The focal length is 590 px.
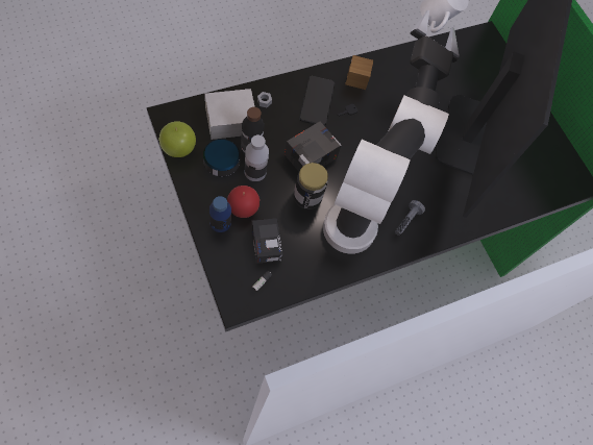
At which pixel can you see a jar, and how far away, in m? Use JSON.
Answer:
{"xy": [311, 186], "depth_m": 1.257}

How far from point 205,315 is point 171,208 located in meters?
0.39

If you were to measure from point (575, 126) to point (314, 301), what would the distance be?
92.5 cm

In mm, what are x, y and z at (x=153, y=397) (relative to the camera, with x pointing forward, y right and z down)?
(1737, -421, 516)

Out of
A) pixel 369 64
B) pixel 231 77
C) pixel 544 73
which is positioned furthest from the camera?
pixel 231 77

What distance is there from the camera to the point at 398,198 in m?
1.39

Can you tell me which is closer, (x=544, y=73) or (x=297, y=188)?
(x=544, y=73)

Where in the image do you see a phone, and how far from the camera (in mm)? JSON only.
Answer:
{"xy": [317, 100], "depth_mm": 1473}

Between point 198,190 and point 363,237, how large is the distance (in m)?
0.39

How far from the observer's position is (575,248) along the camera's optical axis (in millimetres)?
2100

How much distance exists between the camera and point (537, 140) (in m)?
1.51

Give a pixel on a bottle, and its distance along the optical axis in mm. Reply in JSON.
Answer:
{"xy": [220, 215], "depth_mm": 1236}

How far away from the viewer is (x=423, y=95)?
4.021ft

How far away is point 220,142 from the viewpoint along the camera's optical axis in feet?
4.47

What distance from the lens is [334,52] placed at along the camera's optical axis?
2.35 meters

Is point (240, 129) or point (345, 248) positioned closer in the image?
point (345, 248)

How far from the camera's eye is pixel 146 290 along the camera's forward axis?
1.87 meters

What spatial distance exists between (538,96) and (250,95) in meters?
0.65

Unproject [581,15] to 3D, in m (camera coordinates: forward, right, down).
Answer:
(1.372, 0.666, -0.485)

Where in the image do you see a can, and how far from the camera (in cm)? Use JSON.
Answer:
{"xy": [221, 157], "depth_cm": 134.5}

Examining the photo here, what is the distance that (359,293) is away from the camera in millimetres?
1941
